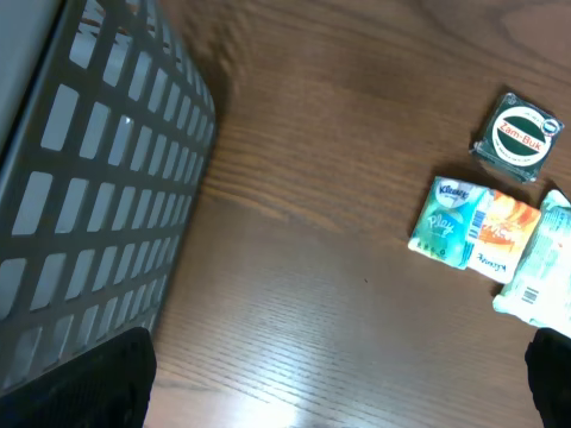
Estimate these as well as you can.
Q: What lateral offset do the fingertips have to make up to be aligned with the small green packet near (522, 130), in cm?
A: My estimate is 17.3 cm to the right.
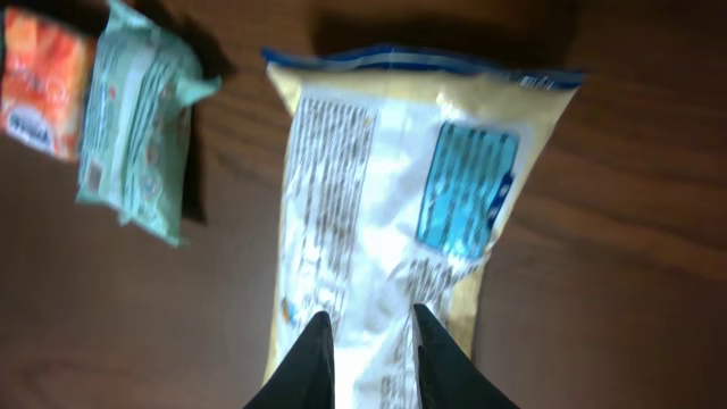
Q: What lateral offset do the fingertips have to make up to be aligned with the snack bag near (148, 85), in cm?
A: My estimate is 11.0 cm to the left.
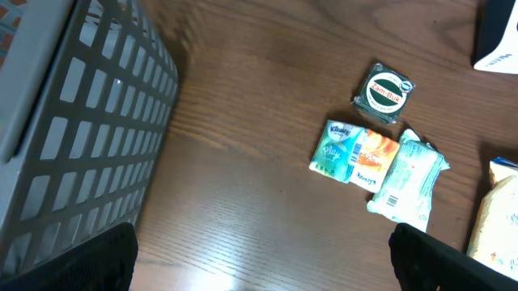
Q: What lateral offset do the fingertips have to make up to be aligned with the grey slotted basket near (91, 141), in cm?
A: My estimate is 12.7 cm to the left.
